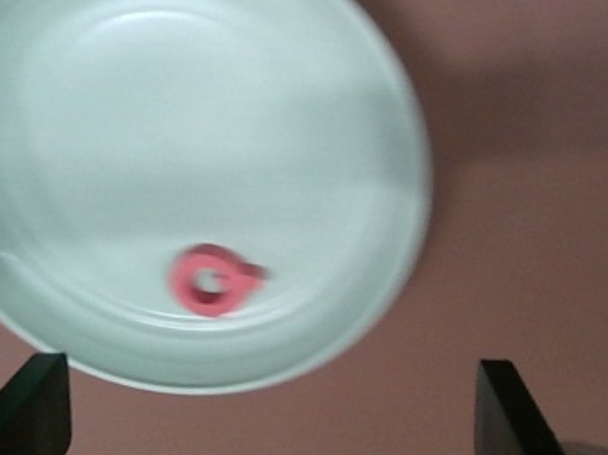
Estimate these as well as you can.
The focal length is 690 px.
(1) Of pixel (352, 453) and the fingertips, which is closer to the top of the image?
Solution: the fingertips
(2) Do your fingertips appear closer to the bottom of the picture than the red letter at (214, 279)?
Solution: yep
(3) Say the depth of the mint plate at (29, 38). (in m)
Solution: 0.263
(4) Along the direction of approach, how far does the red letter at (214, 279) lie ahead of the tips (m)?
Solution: 0.129
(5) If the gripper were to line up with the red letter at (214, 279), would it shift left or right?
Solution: left
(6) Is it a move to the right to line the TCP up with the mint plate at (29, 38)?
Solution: nope
